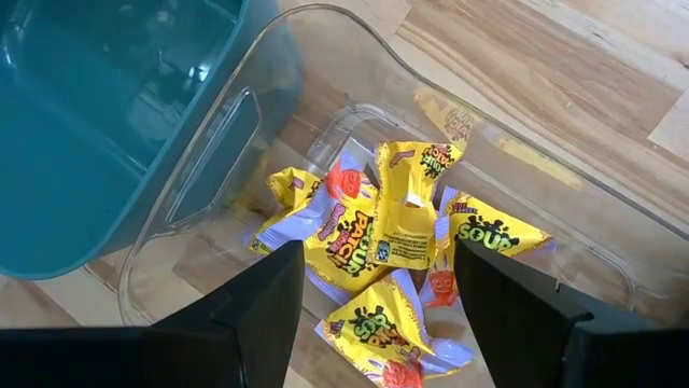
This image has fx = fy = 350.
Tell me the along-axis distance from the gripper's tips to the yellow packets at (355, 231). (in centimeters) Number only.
9.4

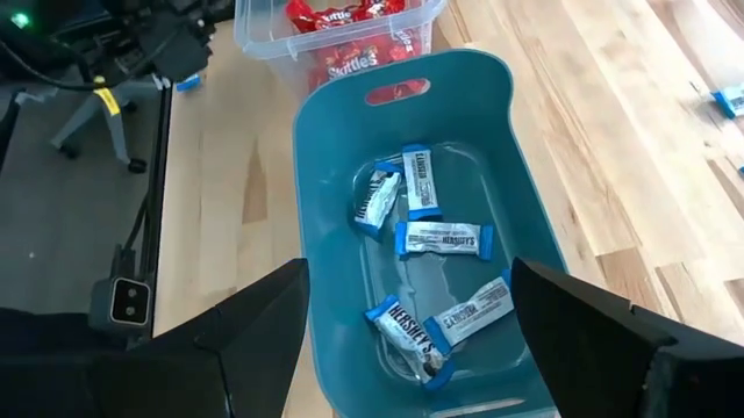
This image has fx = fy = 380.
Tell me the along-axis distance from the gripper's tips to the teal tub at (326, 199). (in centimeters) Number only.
23.8

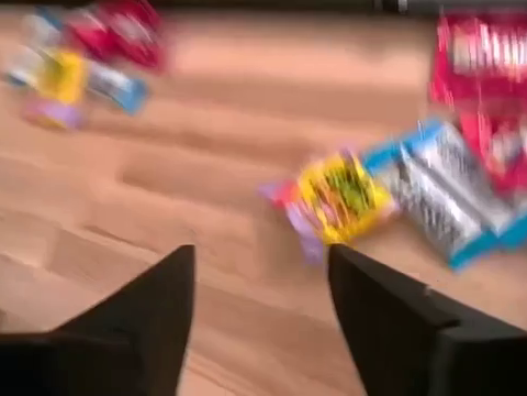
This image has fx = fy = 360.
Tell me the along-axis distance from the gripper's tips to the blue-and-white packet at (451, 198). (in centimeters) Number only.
12.2

